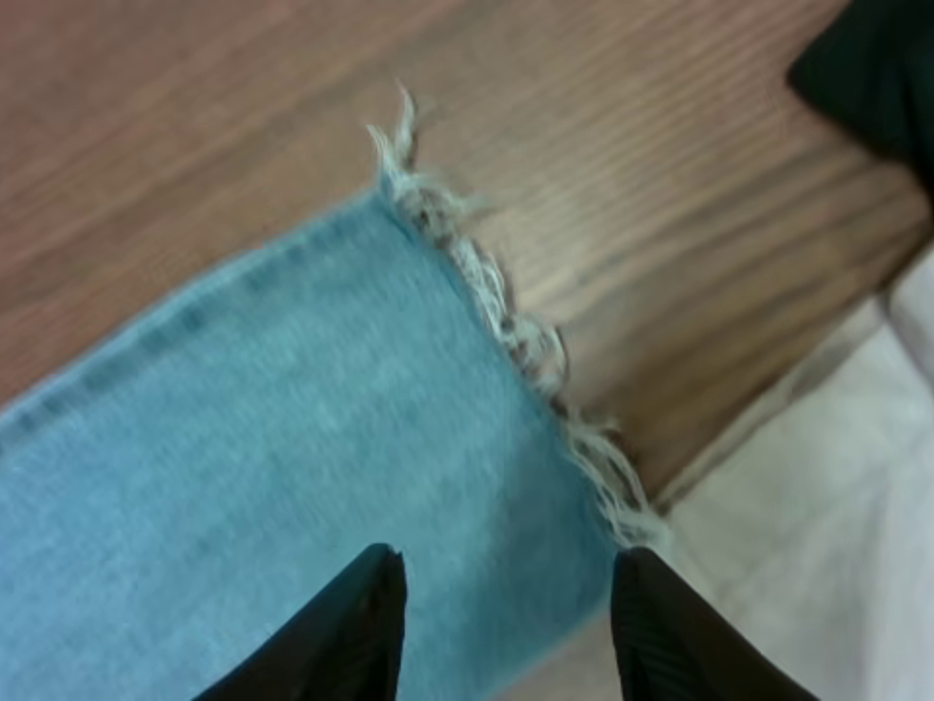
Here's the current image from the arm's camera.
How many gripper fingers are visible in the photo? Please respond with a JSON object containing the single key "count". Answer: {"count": 2}
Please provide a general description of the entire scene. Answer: A piece of blue, denim-like fabric with a frayed edge lies on a brown, wood-grained surface. Creased white material is visible at the right, and a dark item is partly in view at the upper right corner. Black gripper fingers extend into the view from the bottom.
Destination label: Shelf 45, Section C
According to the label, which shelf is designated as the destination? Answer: Shelf 45
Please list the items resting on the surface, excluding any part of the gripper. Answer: Blue fabric, white material, dark item
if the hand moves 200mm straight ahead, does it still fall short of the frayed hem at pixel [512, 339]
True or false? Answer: false
